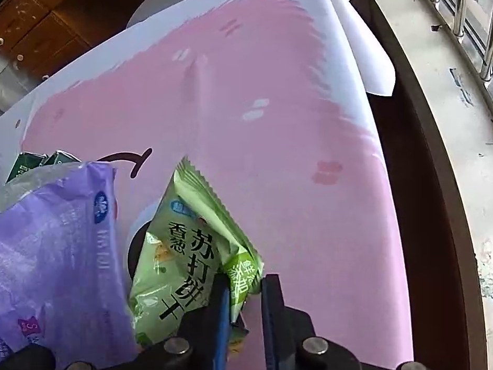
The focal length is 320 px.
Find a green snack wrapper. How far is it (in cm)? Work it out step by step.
Position in the image: (193, 239)
Edge pixels: (142, 246), (261, 278)
Size in pixels = √((261 − 142)² + (278 − 246)²) = 123 px
Physical size ≈ 4.7 cm
Depth = focal length × physical size / size in pixels = 320 × 4.7 / 123 = 12.2 cm
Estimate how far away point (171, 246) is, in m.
0.12
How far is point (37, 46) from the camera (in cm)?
105.0
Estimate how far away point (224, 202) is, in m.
0.17
